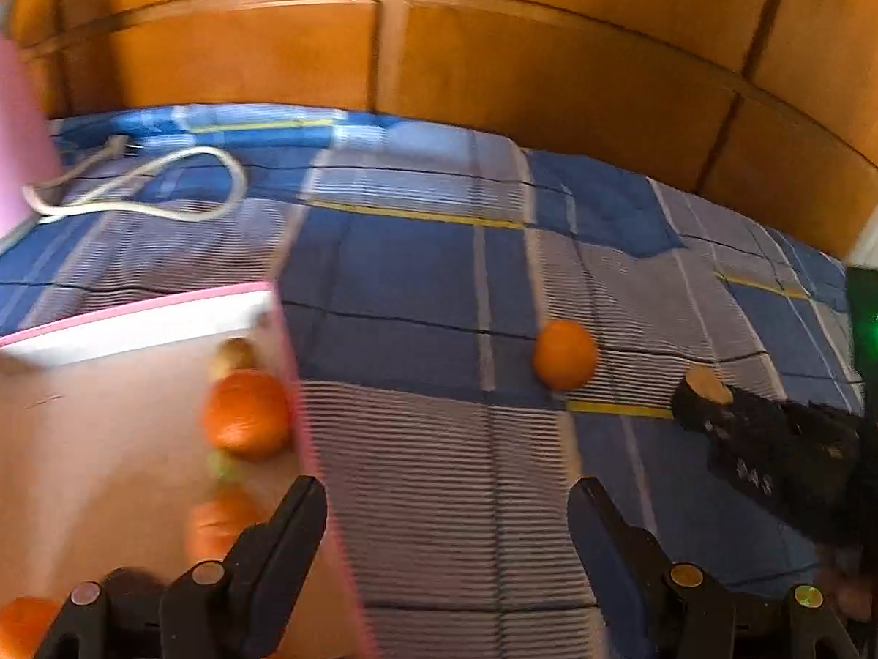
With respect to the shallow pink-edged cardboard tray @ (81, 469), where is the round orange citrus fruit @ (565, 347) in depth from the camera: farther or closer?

farther

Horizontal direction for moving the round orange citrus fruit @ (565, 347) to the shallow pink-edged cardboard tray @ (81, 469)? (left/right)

left

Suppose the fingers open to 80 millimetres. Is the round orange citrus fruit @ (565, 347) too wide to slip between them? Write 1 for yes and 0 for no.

0

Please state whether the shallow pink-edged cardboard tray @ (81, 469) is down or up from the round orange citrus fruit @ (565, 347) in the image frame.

down

